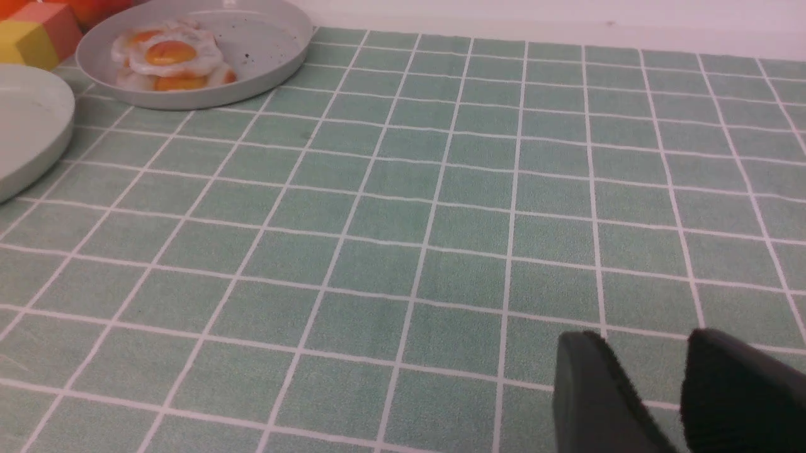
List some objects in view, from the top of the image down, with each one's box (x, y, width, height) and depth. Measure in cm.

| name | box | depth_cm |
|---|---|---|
| gray plate | [76, 0, 237, 110] | 50.8 |
| yellow and pink block | [0, 2, 82, 68] | 45.9 |
| white plate | [0, 64, 76, 139] | 42.2 |

